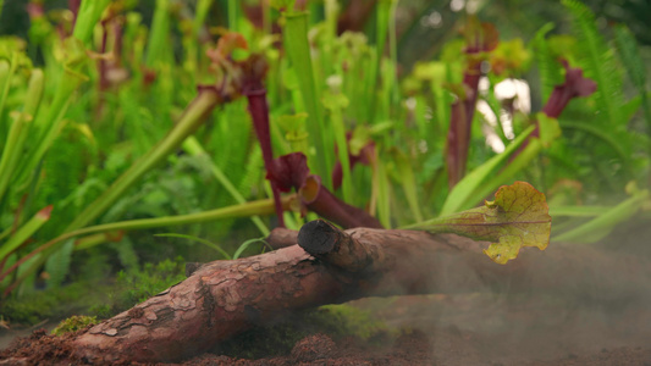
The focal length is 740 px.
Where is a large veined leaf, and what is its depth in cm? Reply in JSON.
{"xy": [502, 222], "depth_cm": 52.5}
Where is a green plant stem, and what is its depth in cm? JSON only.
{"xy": [308, 89], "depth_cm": 66.4}
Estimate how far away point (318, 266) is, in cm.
54.3
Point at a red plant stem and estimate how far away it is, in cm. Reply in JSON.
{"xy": [264, 140], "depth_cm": 64.6}
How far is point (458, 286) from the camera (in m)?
0.631
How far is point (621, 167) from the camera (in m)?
0.830
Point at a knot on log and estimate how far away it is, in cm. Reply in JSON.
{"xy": [338, 247], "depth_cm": 50.3}
